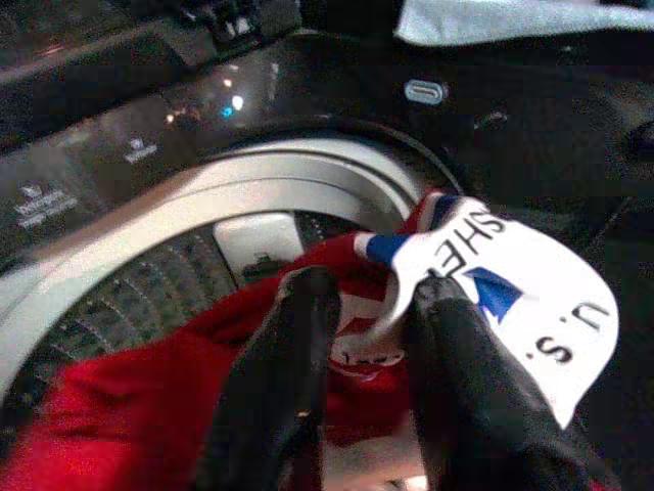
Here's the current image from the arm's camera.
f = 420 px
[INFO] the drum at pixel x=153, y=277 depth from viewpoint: 51.4 cm
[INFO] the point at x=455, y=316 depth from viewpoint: 7.5 cm
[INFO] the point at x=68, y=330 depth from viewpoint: 44.4 cm
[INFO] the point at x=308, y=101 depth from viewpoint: 41.6 cm
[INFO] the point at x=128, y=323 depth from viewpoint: 50.9 cm
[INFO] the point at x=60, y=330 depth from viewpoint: 44.2 cm
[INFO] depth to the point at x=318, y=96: 41.2 cm
